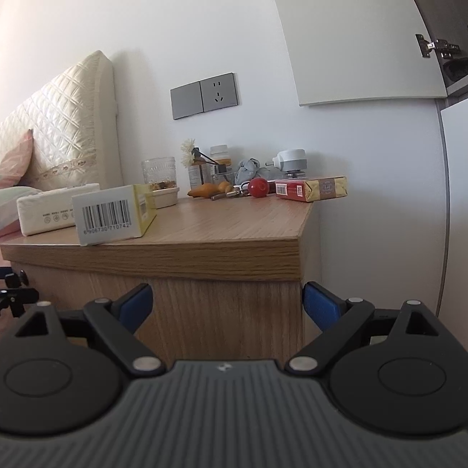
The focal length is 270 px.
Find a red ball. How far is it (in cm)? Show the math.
Position in the image: (258, 187)
Edge pixels: (247, 187), (269, 187)
Apparent size = 269 − 247 = 22 px
Physical size ≈ 3.2 cm
Depth = focal length × physical size / apparent size = 270 × 3.2 / 22 = 39.3 cm
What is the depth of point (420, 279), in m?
0.503
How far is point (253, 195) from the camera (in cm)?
37.7
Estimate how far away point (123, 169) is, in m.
0.718
